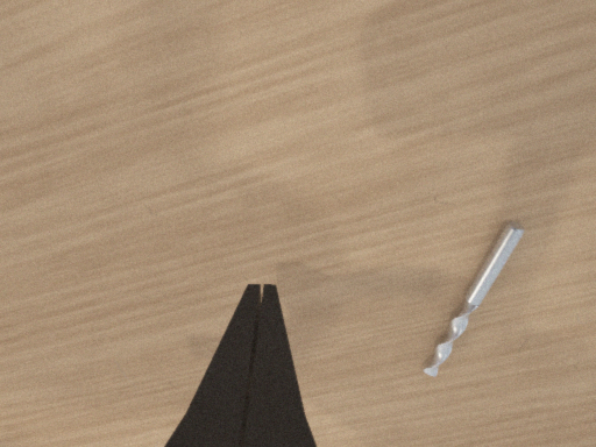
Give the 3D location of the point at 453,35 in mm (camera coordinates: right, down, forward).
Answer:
(33, -40, 101)

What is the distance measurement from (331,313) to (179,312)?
0.047 meters

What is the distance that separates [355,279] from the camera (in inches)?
5.49

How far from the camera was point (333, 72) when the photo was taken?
10.5 cm

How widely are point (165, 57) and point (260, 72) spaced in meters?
0.021

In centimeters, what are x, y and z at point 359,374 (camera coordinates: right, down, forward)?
(2.1, 5.2, 16.3)

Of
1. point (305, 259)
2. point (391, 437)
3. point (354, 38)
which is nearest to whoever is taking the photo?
point (354, 38)

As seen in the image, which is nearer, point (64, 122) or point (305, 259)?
point (64, 122)

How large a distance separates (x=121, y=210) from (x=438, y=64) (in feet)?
0.283

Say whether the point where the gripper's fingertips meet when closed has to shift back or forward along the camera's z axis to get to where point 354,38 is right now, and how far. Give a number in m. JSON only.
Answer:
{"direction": "back", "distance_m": 0.022}

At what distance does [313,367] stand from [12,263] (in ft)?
0.322

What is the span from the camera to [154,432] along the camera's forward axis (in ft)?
0.602

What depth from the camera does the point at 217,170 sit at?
119 mm

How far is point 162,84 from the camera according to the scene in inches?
4.22

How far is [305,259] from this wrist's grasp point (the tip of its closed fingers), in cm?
1.9

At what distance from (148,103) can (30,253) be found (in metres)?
0.060

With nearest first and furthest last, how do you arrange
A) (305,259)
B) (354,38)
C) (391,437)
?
1. (354,38)
2. (305,259)
3. (391,437)

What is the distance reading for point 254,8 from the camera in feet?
0.322

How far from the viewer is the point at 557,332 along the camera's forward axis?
15.1cm

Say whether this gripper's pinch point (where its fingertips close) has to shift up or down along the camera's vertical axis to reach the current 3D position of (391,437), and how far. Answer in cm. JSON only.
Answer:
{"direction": "down", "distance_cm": 6.3}

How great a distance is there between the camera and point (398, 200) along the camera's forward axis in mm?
124

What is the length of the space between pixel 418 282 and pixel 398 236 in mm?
18

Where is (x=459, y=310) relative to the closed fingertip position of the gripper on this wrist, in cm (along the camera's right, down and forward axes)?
(5.8, 0.7, 2.3)

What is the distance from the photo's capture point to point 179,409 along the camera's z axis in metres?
0.175

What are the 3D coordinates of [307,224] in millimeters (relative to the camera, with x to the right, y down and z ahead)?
(3, 0, 128)

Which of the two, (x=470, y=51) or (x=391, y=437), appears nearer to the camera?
(x=470, y=51)

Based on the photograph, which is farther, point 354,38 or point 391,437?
point 391,437
